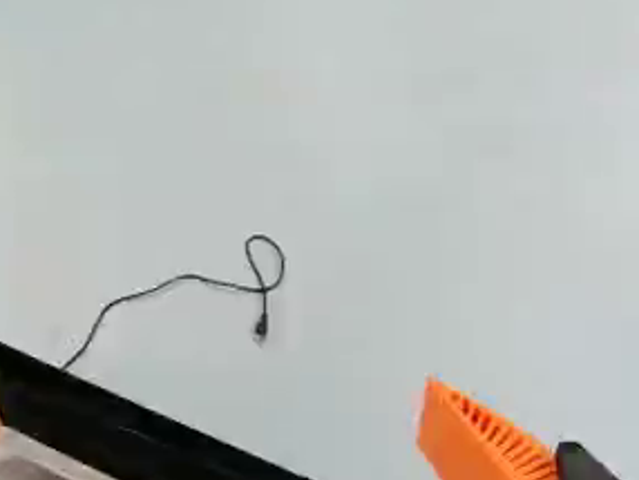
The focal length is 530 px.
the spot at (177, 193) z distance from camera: 1.40 m
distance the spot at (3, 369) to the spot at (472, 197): 1.38 m
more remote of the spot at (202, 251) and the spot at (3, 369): The spot at (202, 251)
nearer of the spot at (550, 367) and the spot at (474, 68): The spot at (550, 367)
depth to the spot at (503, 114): 1.73 m
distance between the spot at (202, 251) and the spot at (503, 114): 1.00 m
